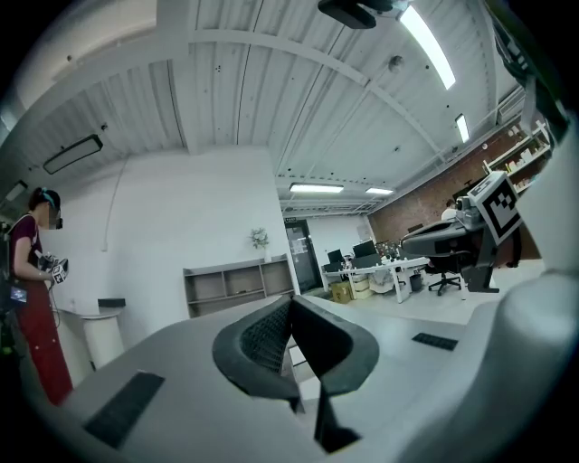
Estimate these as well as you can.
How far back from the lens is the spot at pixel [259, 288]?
around 1.18 m
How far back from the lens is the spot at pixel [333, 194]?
around 4.11 m
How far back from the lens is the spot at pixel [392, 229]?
around 4.97 m
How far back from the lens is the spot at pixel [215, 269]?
around 1.07 m
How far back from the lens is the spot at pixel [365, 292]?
around 3.12 m
